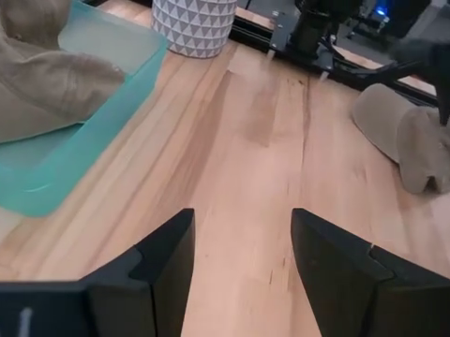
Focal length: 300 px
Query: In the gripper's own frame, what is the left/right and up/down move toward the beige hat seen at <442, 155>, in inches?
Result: right by 12.0; down by 2.6
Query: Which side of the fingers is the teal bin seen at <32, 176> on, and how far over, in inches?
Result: left by 5.5
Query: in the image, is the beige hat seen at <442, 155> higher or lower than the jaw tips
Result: higher
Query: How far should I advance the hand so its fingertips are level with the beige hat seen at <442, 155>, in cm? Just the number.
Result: 30.8
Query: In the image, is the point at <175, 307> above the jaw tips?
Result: no
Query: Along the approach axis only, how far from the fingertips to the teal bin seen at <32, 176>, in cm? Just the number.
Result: 9.9
